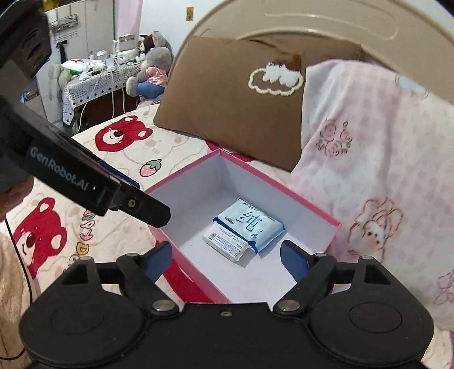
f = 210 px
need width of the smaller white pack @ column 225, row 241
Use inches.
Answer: 1.7 in.
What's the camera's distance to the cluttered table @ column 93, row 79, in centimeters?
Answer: 94.3 cm.
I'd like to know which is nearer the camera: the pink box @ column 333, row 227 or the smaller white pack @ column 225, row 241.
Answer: The pink box.
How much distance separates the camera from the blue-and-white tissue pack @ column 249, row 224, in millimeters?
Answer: 407 mm.
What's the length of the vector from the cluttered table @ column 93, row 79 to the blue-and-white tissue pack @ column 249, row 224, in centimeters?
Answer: 125.5 cm.
